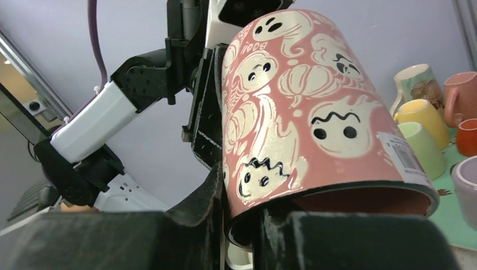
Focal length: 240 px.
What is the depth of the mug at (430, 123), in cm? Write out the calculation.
Physical size ≈ 11.2 cm
Opposite edges: (403, 105), (449, 135)
Size in the image = √((449 − 403)² + (135 − 105)²) = 55 px
Depth = focal length × physical size ÷ size in the image = 240 × 11.2 ÷ 55 = 48.9 cm
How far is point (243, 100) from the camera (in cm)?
11.4
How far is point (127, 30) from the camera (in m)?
0.649
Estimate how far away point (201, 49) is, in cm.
27.0
